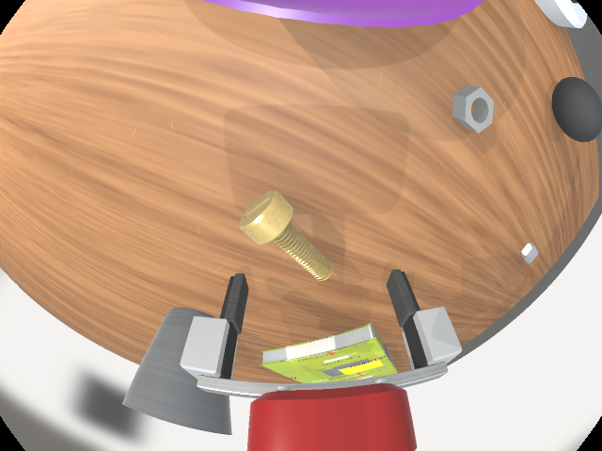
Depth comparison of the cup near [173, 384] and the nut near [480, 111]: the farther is the cup.
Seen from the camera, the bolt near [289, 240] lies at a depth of 0.098 m.
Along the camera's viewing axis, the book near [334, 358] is 0.188 m out.
